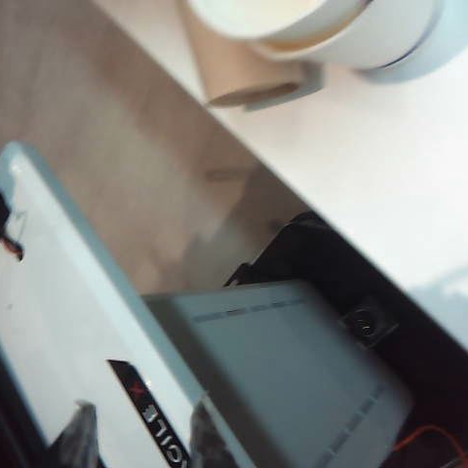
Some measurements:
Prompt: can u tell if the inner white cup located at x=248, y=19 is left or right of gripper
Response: Right, as far as I can tell.

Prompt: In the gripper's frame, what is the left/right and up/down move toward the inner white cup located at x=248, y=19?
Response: It's 27mm right and 64mm up in the gripper's frame.

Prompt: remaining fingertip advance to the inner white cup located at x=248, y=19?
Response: Looks like 106mm.

